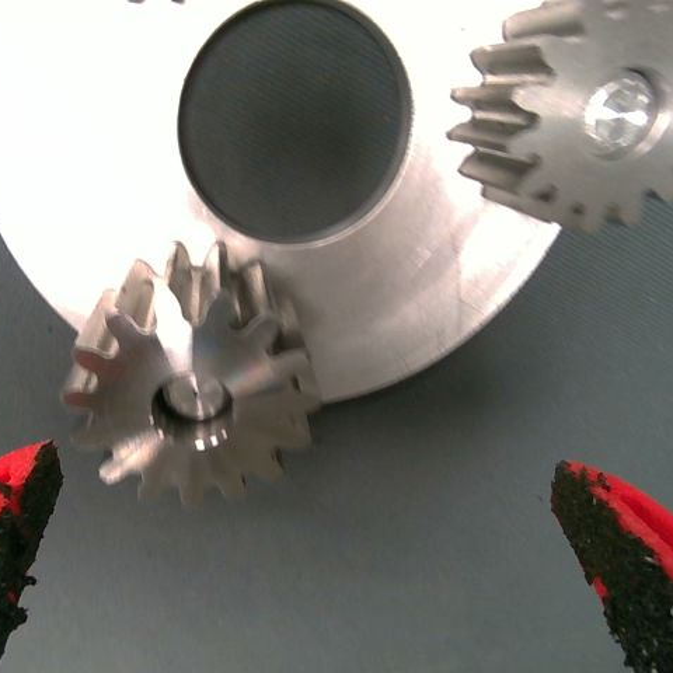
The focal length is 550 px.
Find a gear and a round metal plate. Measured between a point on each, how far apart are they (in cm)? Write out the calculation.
Gear: pixel (189, 377), depth ≈ 10.5 cm
Round metal plate: pixel (72, 83), depth ≈ 10.8 cm
Offset across the image ≈ 6.3 cm
Depth offset = 10.8 - 10.5 = 0.3 cm
Distance = sqrt(offset across the image^2 + depth offset^2) = sqrt(6.3^2 + 0.3^2) = 6.3 cm
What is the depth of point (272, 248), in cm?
12.7
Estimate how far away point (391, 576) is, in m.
0.19
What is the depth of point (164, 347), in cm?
10.2
